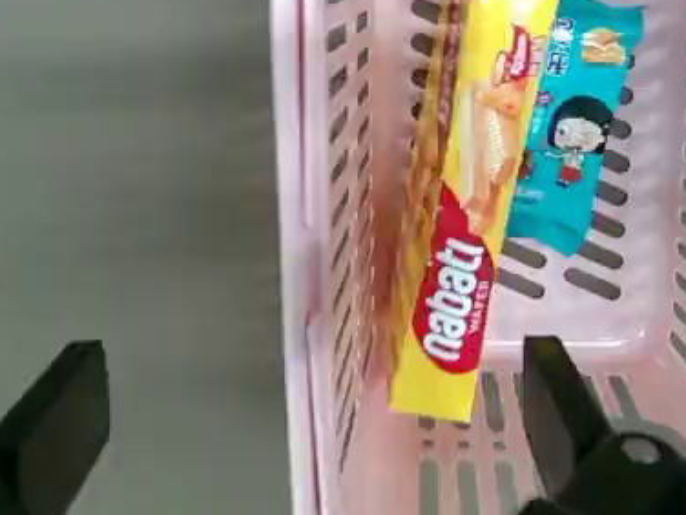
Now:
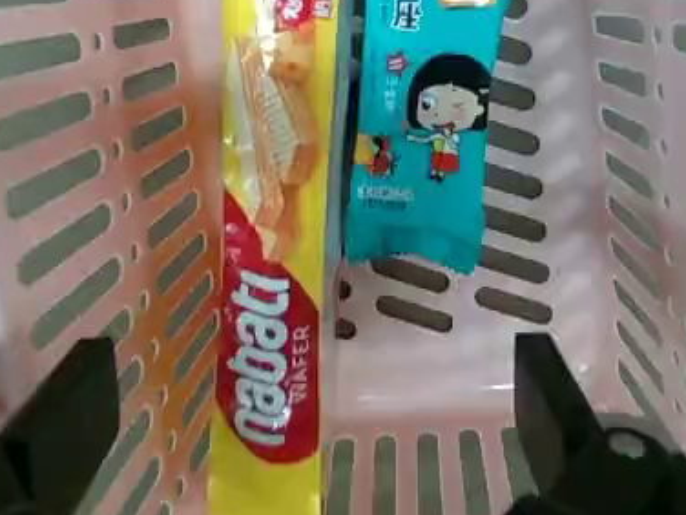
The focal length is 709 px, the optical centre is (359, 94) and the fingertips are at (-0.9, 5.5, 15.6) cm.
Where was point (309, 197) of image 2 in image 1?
[503, 194]
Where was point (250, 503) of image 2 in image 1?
[422, 399]
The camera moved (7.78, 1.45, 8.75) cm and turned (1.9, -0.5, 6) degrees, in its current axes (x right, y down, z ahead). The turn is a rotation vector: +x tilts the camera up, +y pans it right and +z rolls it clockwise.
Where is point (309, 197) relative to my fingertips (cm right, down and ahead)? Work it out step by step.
Same point in image 1: (503, 194)
Lens distortion: small
With the camera's turn undone = (503, 194) rotated by (-1.9, 0.5, -6) degrees = (521, 202)
Parallax in x = 521 − 309 = 212 px
Pixels from centre = 521 − 359 = 162 px
Depth = (focal length × move right − pixels from centre × move ahead) / parallax = (709 × 7.78 − 162 × 8.75) / 212 = (5516.02 − 1417.5) / 212 = 4098.52 / 212 = 19.3 cm
Right of the camera = (x − centre x) × depth / focal length = (309 − 359) × 19.3 / 709 = -1.4 cm
Down from the camera = (y − centre y) × depth / focal length = (197 − 94) × 19.3 / 709 = 2.8 cm
From the fingertips = (right, down, depth) − fingertips = (-1.4, 2.8, 19.3) − (-0.9, 5.5, 15.6) = (-0.5, -2.7, 3.7) cm
Would the fingertips close on that exact spot? no
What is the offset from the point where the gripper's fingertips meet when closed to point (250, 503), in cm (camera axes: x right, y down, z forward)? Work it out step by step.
Same point in image 1: (422, 399)
Lens distortion: small
With the camera's turn undone = (422, 399) rotated by (-1.9, 0.5, -6) degrees = (463, 419)
Parallax in x = 463 − 250 = 213 px
Pixels from centre = 463 − 359 = 104 px
Depth = (focal length × move right − pixels from centre × move ahead) / parallax = (709 × 7.78 − 104 × 8.75) / 213 = (5516.02 − 910) / 213 = 4606.02 / 213 = 21.6 cm
Right of the camera ≈ -3.4 cm
Down from the camera ≈ 12.6 cm
From the fingertips = (right, down, depth) − fingertips = (-3.4, 12.6, 21.6) − (-0.9, 5.5, 15.6) = (-2.5, 7.1, 6.0) cm
Would the fingertips close on that exact spot? no
